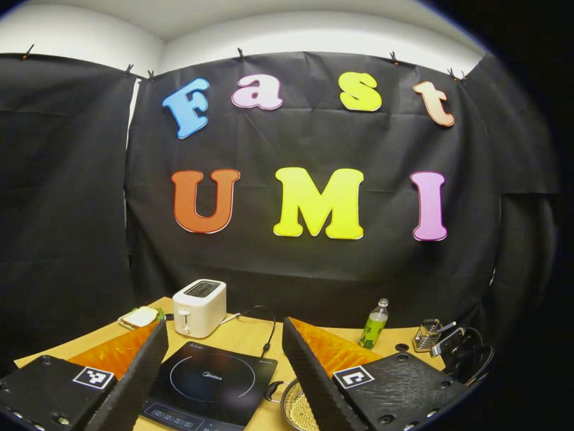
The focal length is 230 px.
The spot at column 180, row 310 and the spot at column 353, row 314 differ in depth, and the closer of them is the spot at column 180, row 310.
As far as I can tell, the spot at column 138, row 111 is 0.88 m from the camera.
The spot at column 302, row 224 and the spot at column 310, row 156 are 0.29 m apart.
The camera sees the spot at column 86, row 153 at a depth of 0.63 m.
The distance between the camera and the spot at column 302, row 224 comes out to 0.83 m.
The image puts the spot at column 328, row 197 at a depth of 0.81 m.
